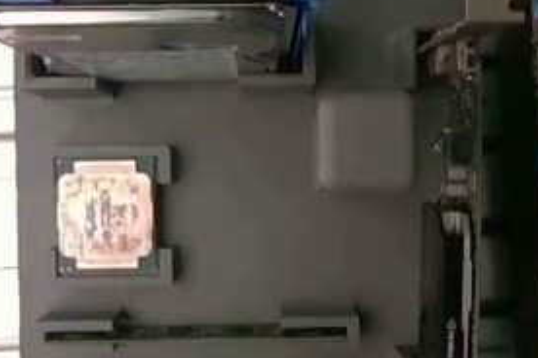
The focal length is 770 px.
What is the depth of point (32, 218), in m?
0.363
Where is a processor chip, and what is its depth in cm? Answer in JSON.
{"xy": [104, 199], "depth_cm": 35.1}
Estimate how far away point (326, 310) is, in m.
0.356
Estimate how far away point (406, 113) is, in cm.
22.9
